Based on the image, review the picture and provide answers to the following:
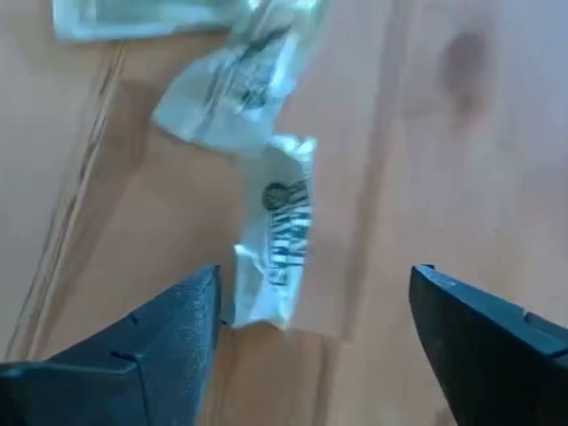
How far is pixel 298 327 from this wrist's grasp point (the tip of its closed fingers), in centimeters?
1.8

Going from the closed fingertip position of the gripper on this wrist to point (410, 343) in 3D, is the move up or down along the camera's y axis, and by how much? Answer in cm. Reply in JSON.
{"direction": "down", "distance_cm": 2.2}

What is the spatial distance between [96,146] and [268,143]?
0.051 metres

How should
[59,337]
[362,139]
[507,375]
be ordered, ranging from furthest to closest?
[362,139] → [59,337] → [507,375]

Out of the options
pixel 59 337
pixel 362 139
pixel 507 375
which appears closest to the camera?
pixel 507 375

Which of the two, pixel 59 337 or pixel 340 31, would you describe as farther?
pixel 340 31

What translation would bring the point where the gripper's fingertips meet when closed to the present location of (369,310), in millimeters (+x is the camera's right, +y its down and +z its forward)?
(16, 12, 11)

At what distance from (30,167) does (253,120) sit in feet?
0.217

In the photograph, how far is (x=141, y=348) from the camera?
0.204 ft

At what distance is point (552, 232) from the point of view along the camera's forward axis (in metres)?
0.134

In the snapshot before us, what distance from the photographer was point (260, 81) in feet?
0.396

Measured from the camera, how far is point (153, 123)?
117 millimetres

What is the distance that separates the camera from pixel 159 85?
11.9 cm

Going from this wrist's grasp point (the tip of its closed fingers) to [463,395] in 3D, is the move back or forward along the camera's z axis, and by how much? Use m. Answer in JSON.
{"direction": "back", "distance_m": 0.029}

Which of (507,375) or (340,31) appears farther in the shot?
(340,31)

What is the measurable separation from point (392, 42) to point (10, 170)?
12.8 cm

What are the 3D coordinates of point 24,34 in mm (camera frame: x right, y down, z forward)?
(-78, -54, 115)

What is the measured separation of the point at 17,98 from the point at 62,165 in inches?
0.94

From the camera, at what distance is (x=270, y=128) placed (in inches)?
4.68

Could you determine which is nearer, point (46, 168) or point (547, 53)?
point (46, 168)

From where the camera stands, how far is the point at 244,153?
11.7 cm

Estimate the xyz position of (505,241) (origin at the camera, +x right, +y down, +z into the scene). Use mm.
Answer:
(76, 10, 131)

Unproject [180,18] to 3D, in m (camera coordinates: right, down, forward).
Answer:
(-0.032, -0.060, 0.119)

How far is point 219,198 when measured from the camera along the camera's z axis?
118 millimetres

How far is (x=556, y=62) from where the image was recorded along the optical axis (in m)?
0.145

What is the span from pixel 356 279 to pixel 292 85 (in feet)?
0.213

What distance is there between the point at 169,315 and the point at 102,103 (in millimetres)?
75
